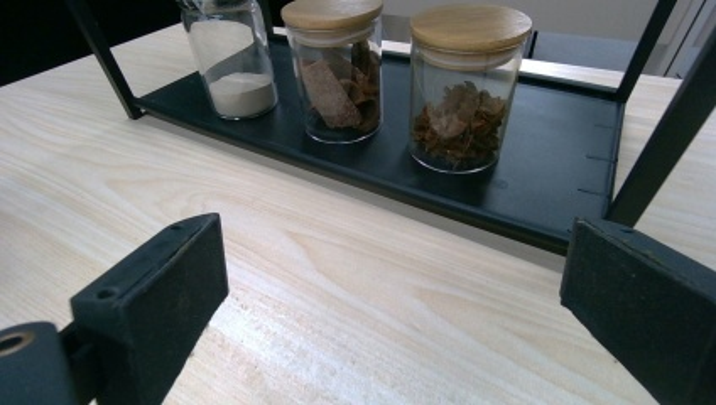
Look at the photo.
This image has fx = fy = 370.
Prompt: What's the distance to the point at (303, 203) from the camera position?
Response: Roughly 245 mm.

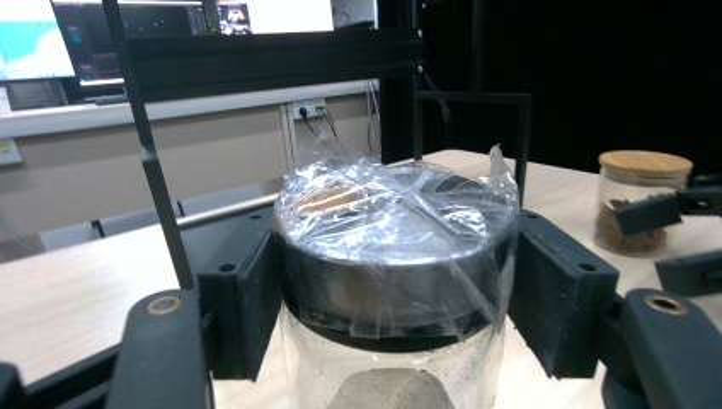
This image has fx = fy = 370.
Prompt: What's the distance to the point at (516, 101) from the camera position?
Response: Roughly 428 mm.

